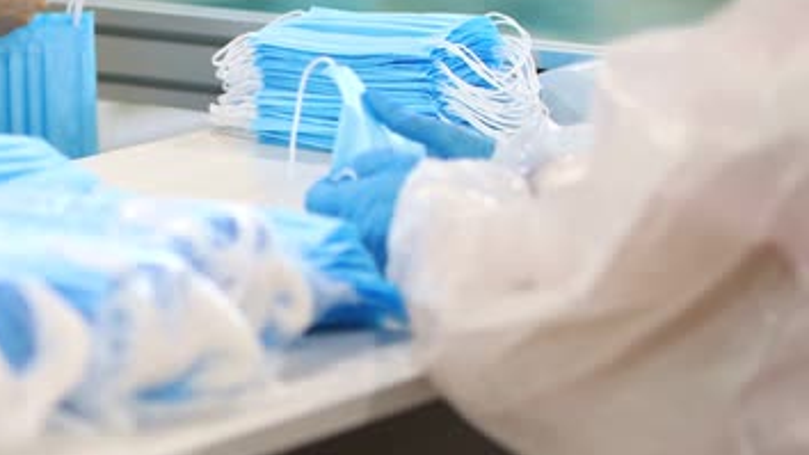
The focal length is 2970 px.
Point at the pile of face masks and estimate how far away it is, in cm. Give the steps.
Pixel: (382, 65)
Opposite edges: (220, 78), (533, 67)
Apparent size = sqrt((533 - 220)^2 + (78 - 67)^2) = 313 px
Physical size ≈ 18.2 cm
Distance = focal length * physical size / apparent size = 2970 * 18.2 / 313 = 172.7 cm
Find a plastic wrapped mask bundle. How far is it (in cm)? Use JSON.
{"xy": [119, 309], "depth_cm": 129.4}
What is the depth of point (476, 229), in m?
1.372
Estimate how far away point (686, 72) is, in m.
1.306
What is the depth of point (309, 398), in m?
1.336
